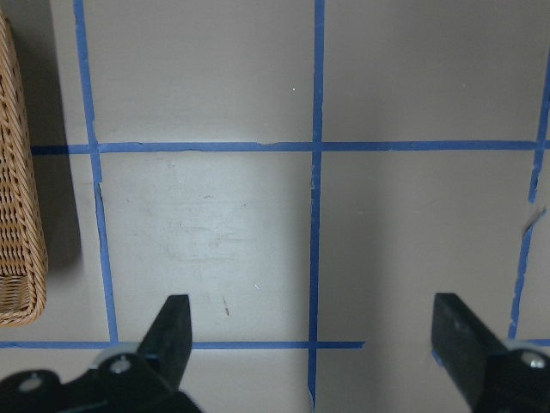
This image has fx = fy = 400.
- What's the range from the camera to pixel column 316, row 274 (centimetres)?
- I'd estimate 46.8 cm.
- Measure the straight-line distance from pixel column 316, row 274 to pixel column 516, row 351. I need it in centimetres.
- It comes to 36.5 cm.
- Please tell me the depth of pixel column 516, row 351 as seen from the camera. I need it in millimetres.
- Roughly 105 mm from the viewpoint.
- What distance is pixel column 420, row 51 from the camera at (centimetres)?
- I'd say 40.9 cm.
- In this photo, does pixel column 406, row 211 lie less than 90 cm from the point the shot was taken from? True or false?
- True.
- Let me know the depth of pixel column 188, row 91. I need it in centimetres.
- 42.0 cm, roughly.
